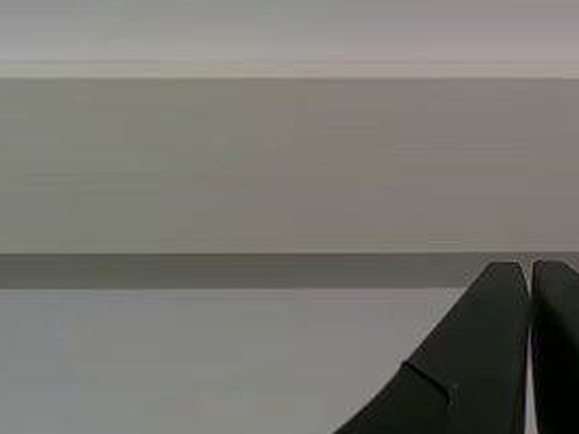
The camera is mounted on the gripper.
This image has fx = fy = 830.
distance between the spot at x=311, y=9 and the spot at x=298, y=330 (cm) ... 20.7
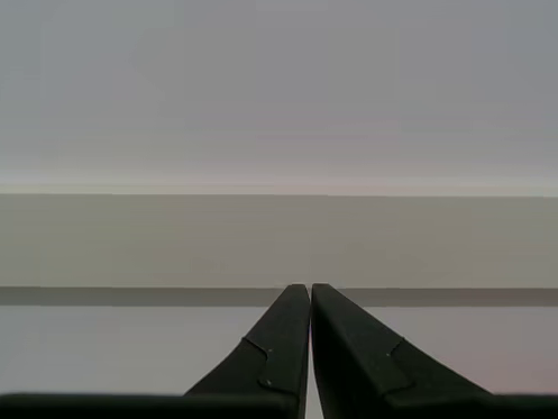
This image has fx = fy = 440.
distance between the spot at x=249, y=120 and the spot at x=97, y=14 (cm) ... 17.4
